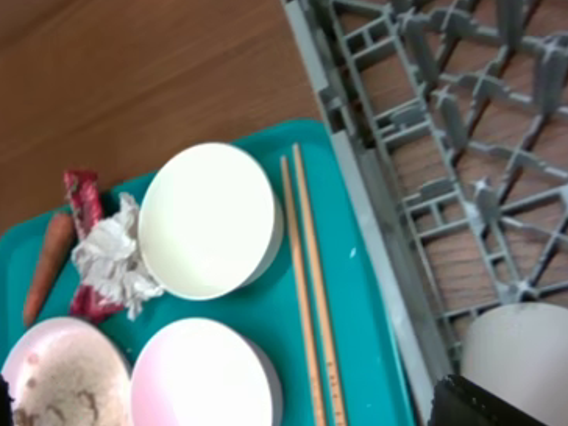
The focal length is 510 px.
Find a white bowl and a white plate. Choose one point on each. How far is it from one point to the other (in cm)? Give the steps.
White bowl: at (211, 214), depth ≈ 39.4 cm
White plate: at (64, 359), depth ≈ 48.1 cm
Offset across the image ≈ 19.7 cm
Depth offset = 48.1 − 39.4 = 8.7 cm
Total distance = √(offset across the image² + depth offset²) = √(19.7² + 8.7²) = 21.5 cm
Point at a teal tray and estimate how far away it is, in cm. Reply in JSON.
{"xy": [259, 311], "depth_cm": 39.5}
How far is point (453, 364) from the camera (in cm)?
30.1
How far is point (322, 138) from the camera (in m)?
0.385
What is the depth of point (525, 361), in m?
0.235
